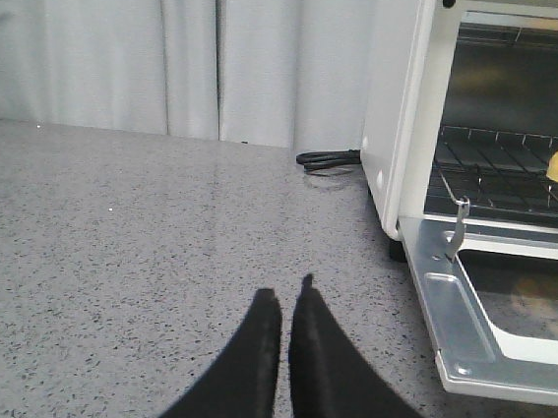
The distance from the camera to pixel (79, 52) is 63.8 centimetres.
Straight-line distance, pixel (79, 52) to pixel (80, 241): 37.5 centimetres.
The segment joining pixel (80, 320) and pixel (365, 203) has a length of 29.5 centimetres.
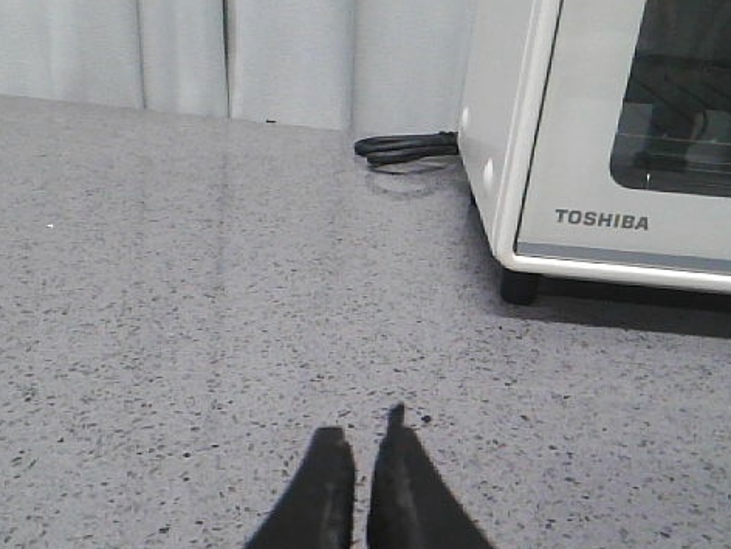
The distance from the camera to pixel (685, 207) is 32.6 centimetres.
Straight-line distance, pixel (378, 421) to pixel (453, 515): 18.7 centimetres.
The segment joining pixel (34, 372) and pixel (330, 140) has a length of 37.6 centimetres.
